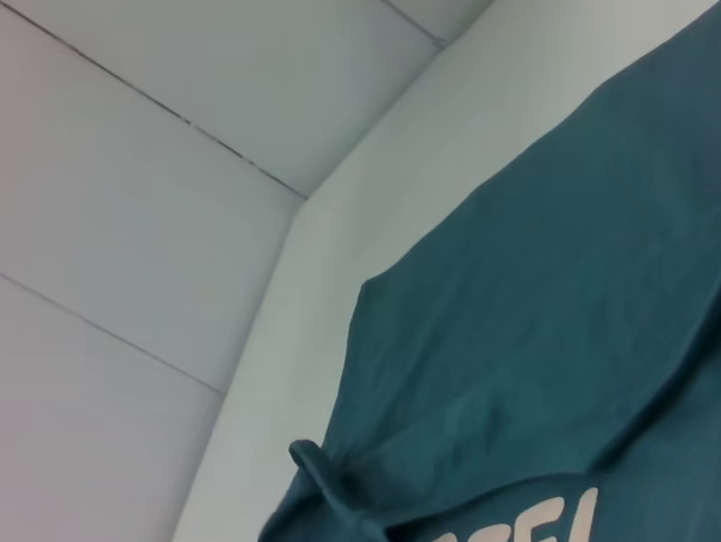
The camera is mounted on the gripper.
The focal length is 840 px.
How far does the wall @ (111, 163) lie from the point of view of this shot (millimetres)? Approximately 1219 millimetres.
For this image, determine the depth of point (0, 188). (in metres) 1.110 metres.
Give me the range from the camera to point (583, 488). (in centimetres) Close to 40.8 centimetres.
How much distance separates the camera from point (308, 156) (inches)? Close to 52.0 inches.
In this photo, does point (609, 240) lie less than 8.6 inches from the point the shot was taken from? No.
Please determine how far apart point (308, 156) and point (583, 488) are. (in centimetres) Around 97.5 centimetres, point to point.
